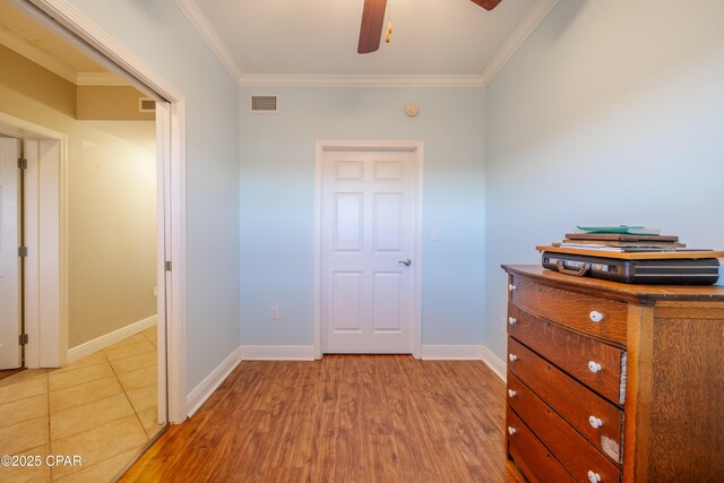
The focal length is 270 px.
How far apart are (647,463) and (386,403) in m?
1.42

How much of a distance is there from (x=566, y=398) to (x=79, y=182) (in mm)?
3851

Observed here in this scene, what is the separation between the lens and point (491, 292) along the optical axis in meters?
2.46

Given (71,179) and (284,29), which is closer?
(284,29)

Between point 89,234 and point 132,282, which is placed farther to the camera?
point 132,282

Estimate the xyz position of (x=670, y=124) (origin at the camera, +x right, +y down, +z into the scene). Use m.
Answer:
(1.19, -0.45, 1.05)

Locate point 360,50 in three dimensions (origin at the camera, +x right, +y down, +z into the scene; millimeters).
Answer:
(-10, -1160, 1646)

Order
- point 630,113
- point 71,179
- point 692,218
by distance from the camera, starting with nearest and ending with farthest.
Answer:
point 692,218, point 630,113, point 71,179

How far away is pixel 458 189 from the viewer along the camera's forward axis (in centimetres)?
258

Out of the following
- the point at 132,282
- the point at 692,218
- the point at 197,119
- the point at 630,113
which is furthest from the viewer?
the point at 132,282

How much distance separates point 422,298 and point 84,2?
2.75m

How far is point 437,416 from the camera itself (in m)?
1.78

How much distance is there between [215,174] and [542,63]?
244 cm

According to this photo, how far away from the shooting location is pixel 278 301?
2609 millimetres

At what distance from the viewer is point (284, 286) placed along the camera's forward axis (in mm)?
2609

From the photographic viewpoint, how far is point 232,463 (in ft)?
4.64

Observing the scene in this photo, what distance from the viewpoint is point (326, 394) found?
202 cm

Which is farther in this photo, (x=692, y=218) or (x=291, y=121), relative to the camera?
(x=291, y=121)

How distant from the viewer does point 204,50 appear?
198 cm

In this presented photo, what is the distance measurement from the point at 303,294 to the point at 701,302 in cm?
242

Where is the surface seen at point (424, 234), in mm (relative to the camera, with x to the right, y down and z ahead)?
(600, -65, 2596)

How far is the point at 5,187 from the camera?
2.23 m

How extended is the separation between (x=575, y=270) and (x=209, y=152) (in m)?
2.33
